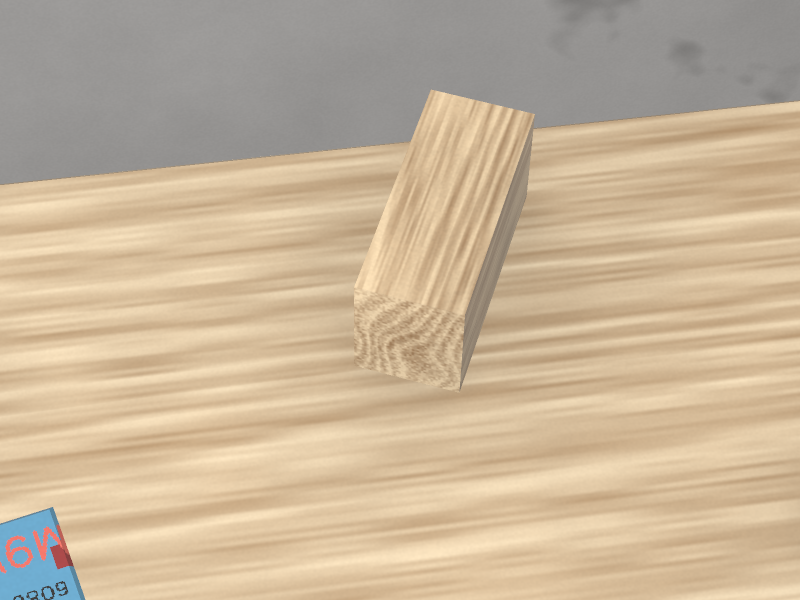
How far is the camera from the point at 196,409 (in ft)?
1.560

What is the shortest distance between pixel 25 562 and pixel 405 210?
0.130 meters

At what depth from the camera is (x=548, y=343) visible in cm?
48.7

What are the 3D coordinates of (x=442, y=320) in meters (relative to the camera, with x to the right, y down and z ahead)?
(0.009, 0.004, 0.460)

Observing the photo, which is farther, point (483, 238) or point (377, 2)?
point (377, 2)

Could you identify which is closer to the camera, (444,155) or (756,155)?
(444,155)

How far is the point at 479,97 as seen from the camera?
1.940ft

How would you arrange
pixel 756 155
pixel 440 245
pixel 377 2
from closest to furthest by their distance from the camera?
pixel 440 245
pixel 756 155
pixel 377 2

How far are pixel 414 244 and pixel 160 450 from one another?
0.069 meters

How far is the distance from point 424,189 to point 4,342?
9.7 centimetres

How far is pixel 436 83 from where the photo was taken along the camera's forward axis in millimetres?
584

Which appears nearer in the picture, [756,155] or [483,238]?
[483,238]

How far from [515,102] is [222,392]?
0.504ft

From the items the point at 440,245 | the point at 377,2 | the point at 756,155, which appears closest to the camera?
the point at 440,245

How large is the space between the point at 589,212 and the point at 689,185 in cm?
2.5

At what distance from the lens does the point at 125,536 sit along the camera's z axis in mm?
457

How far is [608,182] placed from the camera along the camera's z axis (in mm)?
515

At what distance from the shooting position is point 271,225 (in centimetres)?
50.5

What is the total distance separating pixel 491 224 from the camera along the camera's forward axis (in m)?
0.470

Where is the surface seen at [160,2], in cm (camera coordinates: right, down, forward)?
(-5.8, -7.2, 54.5)

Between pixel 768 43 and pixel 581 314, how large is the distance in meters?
0.135

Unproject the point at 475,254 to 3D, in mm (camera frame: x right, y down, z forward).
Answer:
(16, -9, 465)

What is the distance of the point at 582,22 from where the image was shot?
22.59 inches
